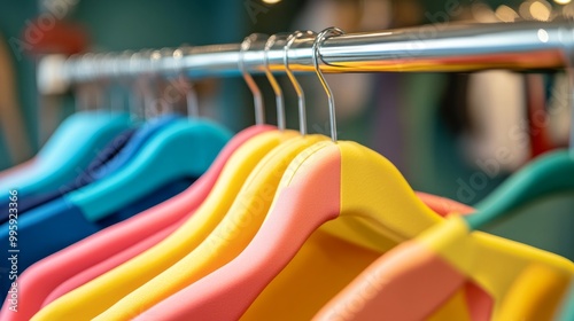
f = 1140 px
Checking: how far is the wire hook of hanger at (x=322, y=77) from my camera right now? Report lengths in metres. Roughly 0.891 m
Next: overall length of the wire hook of hanger at (x=322, y=77). Report lengths in metres. Roughly 0.087 m
Distance of the teal padded hanger at (x=154, y=166) relative to the wire hook of hanger at (x=322, y=77)? Report lengths in metres. Roughly 0.247 m
